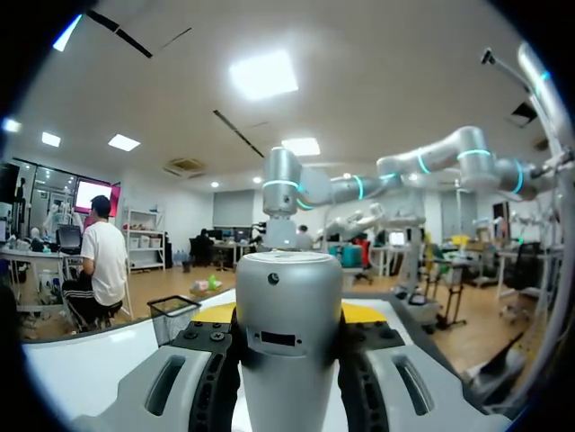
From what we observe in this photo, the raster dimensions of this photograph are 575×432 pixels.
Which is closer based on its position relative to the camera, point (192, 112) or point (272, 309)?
point (272, 309)

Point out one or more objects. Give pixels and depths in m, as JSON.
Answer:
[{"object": "probe", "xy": [287, 325], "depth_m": 0.067}]

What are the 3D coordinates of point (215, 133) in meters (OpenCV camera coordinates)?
(-1.270, -1.470, 2.720)

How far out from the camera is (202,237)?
531.1cm

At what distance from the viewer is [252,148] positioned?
3357mm

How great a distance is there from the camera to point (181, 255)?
4855mm

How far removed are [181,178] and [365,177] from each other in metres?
5.31

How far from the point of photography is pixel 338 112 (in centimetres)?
224.4

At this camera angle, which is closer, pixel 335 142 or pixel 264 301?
pixel 264 301

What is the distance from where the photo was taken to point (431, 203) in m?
3.64

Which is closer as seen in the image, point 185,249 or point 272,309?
point 272,309

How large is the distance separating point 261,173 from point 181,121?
261.3cm

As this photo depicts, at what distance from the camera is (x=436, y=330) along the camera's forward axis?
1.31m

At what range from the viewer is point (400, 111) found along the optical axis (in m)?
1.94

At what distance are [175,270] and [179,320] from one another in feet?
16.09

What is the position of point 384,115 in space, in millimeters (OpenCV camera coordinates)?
(1288, -1500, 2140)

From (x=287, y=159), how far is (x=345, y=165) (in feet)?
12.41

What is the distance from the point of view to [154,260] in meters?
3.91
